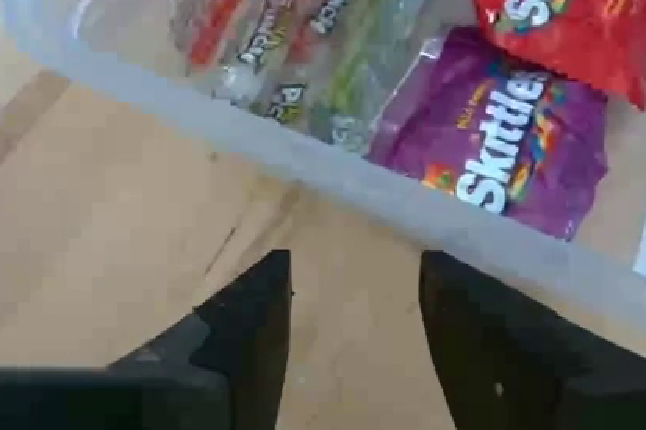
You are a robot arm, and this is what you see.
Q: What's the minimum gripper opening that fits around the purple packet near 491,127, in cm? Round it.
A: 7
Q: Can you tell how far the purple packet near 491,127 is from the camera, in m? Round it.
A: 0.16
